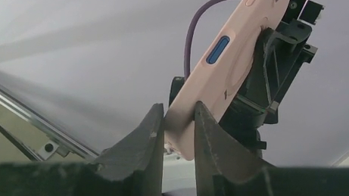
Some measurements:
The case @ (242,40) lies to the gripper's right.
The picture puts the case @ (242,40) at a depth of 15.8 centimetres.
